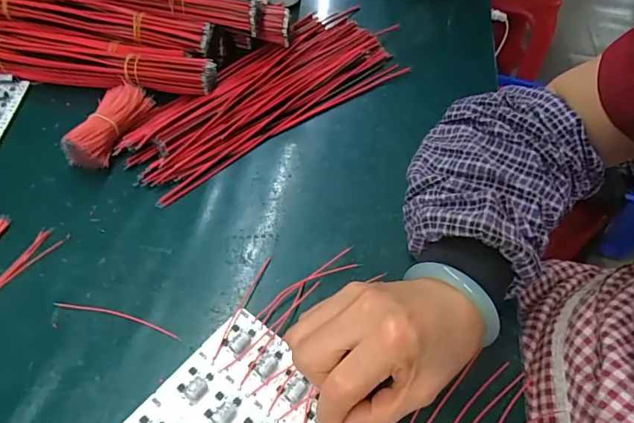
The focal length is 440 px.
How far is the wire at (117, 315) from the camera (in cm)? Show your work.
Opposite edges: (55, 302), (178, 336)
Actual size: about 9.1 cm
Size in pixels = sqrt((178 - 55)^2 + (336 - 302)^2) = 128 px
Distance from the camera = focal length * actual size / size in pixels = 440 * 9.1 / 128 = 31.3 cm
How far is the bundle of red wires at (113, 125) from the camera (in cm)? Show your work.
Opposite edges: (144, 90), (71, 165)
Actual size: about 9.6 cm
Size in pixels = sqrt((144 - 71)^2 + (165 - 90)^2) = 105 px
Distance from the camera = focal length * actual size / size in pixels = 440 * 9.6 / 105 = 40.2 cm
